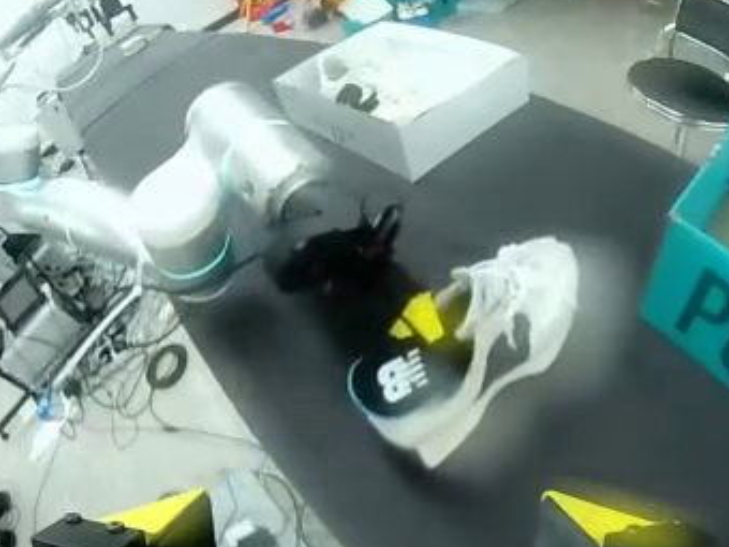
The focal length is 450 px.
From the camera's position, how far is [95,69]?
2.290 m

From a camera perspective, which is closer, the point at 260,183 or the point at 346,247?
the point at 346,247

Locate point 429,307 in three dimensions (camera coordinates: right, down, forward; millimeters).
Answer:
(56, 29, 384)

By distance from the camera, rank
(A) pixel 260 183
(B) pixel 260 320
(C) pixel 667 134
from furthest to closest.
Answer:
(C) pixel 667 134
(B) pixel 260 320
(A) pixel 260 183

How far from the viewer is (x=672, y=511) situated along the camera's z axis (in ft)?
1.008

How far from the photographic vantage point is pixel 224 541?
1.011m

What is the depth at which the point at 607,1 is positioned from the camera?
2643 mm

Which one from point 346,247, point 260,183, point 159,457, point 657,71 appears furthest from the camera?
point 159,457

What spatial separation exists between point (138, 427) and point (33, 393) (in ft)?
2.503

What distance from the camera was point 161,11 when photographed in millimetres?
3819

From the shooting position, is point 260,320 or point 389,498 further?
point 260,320

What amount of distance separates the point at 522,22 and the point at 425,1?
0.685 m

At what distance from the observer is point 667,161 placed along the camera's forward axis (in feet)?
1.857

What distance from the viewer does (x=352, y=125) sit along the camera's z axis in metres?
0.705

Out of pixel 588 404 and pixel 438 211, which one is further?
pixel 438 211

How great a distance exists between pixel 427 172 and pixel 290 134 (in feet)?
0.919

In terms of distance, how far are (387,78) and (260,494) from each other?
3.530 ft

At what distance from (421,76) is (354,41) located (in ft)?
0.636

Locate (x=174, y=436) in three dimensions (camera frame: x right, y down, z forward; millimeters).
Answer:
(-673, 550, 1416)

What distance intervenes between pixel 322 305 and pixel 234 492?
34.51 inches

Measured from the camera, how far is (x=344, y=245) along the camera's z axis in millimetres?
391

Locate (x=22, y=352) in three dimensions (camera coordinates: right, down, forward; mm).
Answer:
(-1549, 293, 1598)

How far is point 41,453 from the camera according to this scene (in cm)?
155.7
